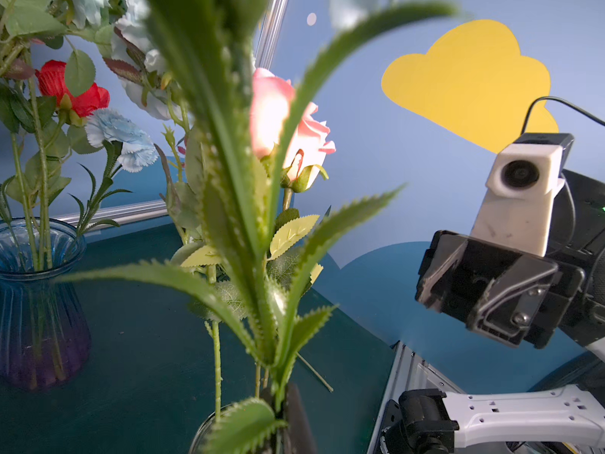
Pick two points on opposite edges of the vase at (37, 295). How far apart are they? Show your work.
Physical size: about 22.0 cm
Edge pixels: (16, 218), (62, 382)
Size in pixels = sqrt((62 - 16)^2 + (382 - 218)^2) = 170 px
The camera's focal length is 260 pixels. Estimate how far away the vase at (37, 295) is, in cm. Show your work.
Depth = focal length * physical size / size in pixels = 260 * 22.0 / 170 = 33.6 cm
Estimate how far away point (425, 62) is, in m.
0.52
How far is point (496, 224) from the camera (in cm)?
20.5
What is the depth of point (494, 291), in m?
0.16
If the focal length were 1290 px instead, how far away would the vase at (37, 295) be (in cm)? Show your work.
Depth = focal length * physical size / size in pixels = 1290 * 22.0 / 170 = 166.9 cm
